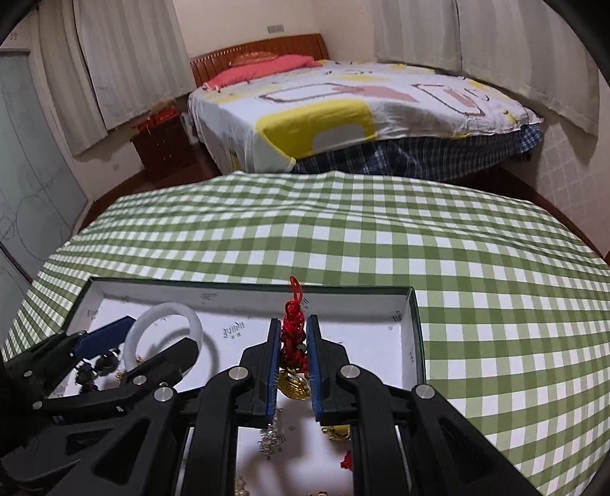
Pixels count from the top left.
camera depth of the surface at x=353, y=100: 15.6 inches
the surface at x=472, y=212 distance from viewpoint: 10.4 inches
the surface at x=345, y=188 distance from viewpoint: 13.1 inches
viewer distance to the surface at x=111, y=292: 8.2 inches
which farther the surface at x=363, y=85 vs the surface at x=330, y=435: The surface at x=363, y=85
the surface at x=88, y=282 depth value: 7.9 inches
